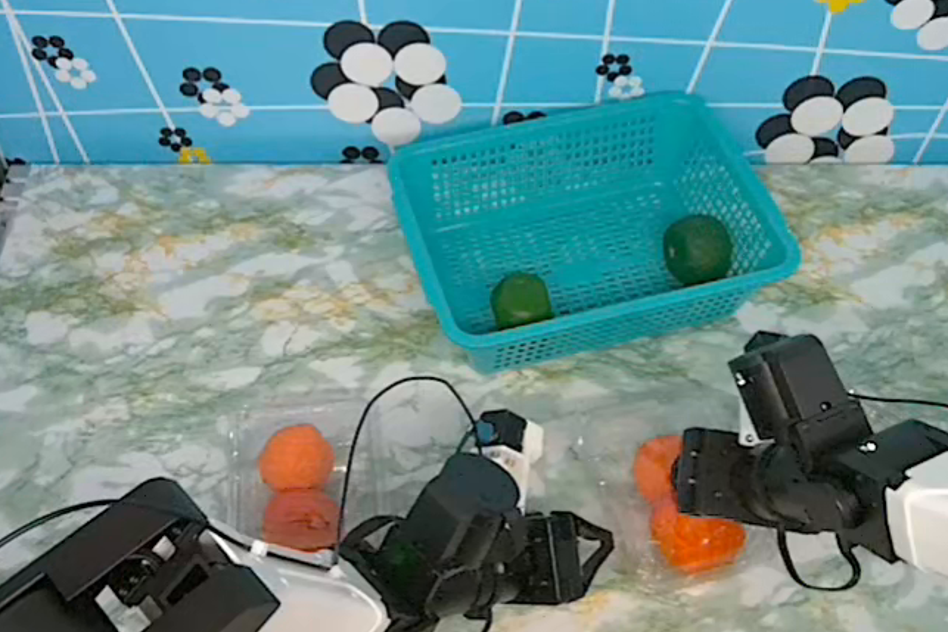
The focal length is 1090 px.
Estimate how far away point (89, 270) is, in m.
1.148
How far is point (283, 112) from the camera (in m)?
1.221
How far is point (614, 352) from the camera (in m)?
1.074
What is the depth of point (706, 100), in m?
1.173
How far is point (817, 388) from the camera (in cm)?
71.5
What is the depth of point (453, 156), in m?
1.126
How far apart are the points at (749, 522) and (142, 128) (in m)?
0.784
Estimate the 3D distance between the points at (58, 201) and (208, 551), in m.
0.767
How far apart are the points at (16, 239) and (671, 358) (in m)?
0.708
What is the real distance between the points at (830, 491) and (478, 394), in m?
0.439
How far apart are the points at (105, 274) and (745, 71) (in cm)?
71.7
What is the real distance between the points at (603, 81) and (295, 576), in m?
0.747
